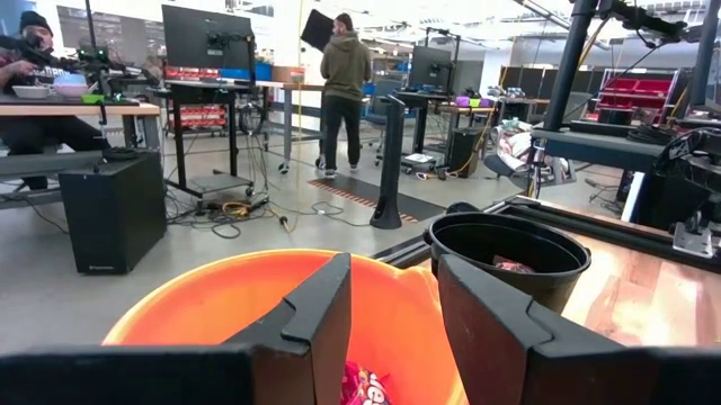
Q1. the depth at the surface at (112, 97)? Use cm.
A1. Maybe 247.5 centimetres.

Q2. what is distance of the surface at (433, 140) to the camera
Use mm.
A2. 5737 millimetres from the camera.

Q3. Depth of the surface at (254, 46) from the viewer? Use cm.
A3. 322.7 centimetres or so.

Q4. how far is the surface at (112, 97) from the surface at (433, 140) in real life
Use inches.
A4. It comes to 170.0 inches.

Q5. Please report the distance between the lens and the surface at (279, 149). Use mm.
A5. Roughly 4870 millimetres from the viewpoint.

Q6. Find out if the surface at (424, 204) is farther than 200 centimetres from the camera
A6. yep

